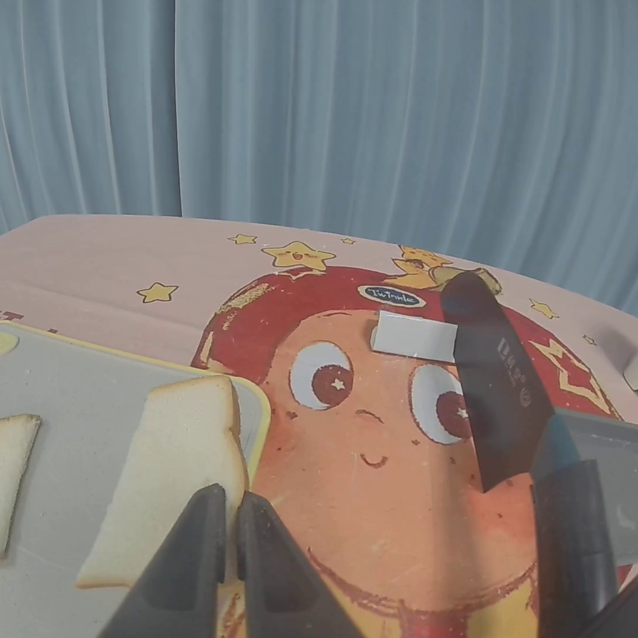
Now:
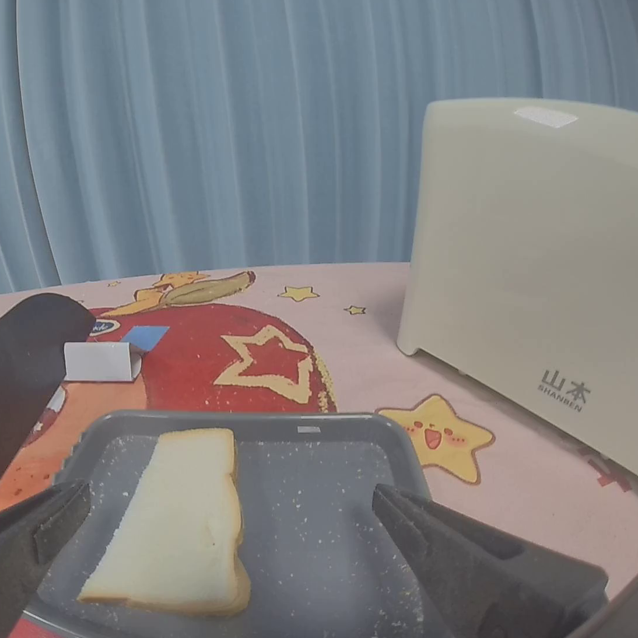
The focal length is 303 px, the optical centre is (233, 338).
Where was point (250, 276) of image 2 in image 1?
[491, 276]
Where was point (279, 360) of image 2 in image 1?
[580, 375]
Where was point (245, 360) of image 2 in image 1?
[562, 371]
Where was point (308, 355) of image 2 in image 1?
[590, 375]
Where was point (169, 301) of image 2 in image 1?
[445, 285]
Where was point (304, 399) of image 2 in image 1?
[608, 411]
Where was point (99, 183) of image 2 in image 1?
[250, 117]
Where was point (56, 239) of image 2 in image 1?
[186, 167]
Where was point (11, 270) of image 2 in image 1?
[121, 189]
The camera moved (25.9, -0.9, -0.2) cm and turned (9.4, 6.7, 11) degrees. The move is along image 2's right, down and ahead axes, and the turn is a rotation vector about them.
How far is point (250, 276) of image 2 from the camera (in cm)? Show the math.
Same point in image 1: (491, 276)
Lens distortion: too large to triangulate
Depth ≈ 37.2 cm
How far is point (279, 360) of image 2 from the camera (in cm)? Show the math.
Same point in image 1: (580, 375)
Lens distortion: too large to triangulate
Depth ≈ 20.8 cm
